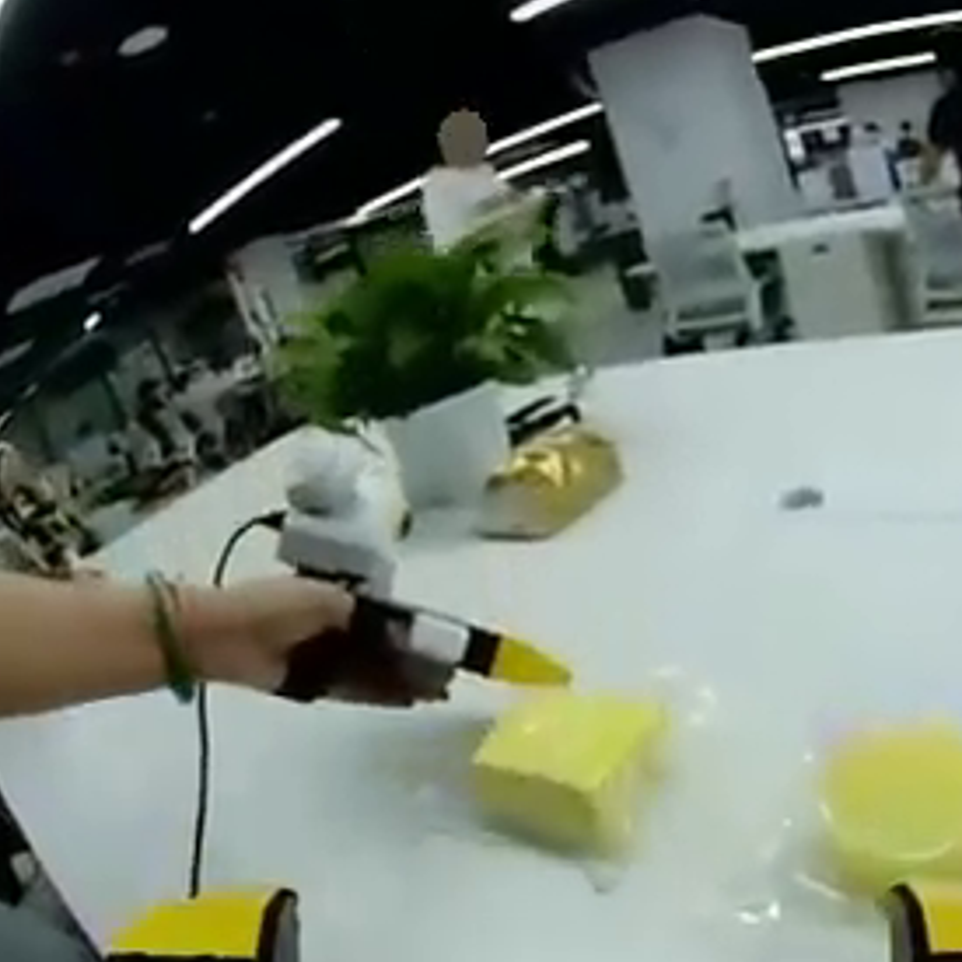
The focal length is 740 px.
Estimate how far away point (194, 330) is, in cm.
494.9
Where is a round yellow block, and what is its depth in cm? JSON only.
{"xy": [907, 795], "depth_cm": 27.2}
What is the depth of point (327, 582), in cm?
40.2
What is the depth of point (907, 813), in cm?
26.5
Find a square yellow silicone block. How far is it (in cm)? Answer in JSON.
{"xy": [564, 767], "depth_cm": 35.5}
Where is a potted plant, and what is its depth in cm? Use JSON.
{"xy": [421, 341], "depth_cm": 76.8}
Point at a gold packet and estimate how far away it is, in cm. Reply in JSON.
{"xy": [554, 474], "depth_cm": 72.1}
